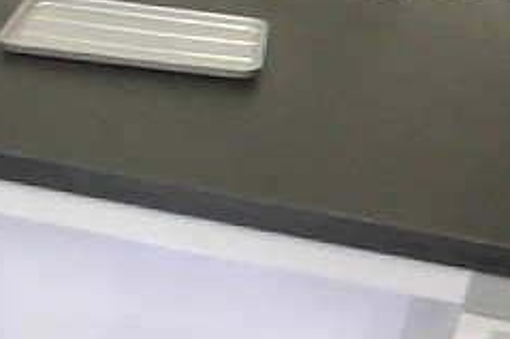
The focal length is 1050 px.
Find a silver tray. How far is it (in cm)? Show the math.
Position in the image: (77, 28)
Endpoints: (9, 19), (263, 51)
Apparent size = sqrt((263 - 9)^2 + (51 - 19)^2) = 256 px
Physical size ≈ 23.8 cm
Distance = focal length * physical size / apparent size = 1050 * 23.8 / 256 = 97.6 cm
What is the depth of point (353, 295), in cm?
119.4
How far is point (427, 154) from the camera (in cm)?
82.4
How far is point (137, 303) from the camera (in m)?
1.280
